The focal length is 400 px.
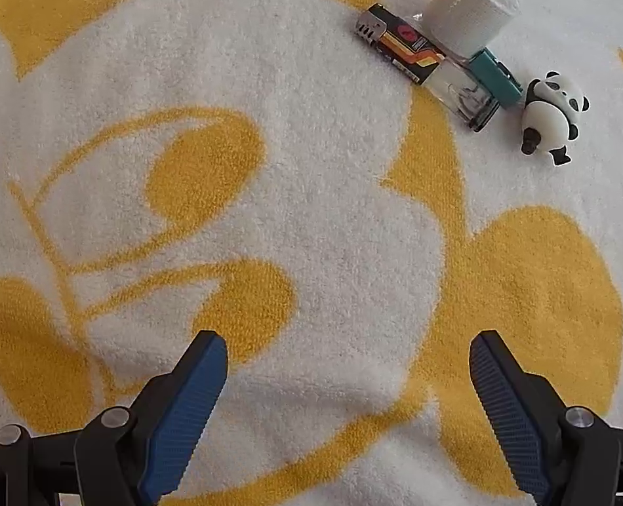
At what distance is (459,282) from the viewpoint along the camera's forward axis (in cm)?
17.5

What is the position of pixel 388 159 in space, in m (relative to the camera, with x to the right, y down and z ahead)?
(0.034, -0.042, 0.175)

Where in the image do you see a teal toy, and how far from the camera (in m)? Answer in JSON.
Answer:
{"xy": [496, 74], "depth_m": 0.178}

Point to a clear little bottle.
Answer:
[463, 96]

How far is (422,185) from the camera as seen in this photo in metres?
0.177

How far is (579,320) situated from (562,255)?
3.8 centimetres

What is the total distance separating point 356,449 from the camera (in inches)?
6.16

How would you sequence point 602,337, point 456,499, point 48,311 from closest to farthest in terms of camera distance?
point 48,311 → point 456,499 → point 602,337

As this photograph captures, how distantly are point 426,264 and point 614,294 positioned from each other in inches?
5.15

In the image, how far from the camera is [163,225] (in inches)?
6.17

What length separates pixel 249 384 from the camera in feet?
0.497

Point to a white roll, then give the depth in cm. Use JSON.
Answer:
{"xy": [467, 12], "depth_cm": 15.2}

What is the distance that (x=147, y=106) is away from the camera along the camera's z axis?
0.526ft

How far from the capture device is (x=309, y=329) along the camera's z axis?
16.2cm

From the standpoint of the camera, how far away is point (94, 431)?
0.071 meters

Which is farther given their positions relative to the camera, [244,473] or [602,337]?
[602,337]

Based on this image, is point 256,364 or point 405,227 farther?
point 405,227

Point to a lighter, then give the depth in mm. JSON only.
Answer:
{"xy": [398, 43], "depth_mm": 173}

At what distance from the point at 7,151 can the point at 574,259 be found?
0.968 ft

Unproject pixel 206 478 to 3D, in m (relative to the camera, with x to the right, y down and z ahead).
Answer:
(-0.045, 0.095, 0.147)

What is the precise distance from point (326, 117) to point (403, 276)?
3.09 inches
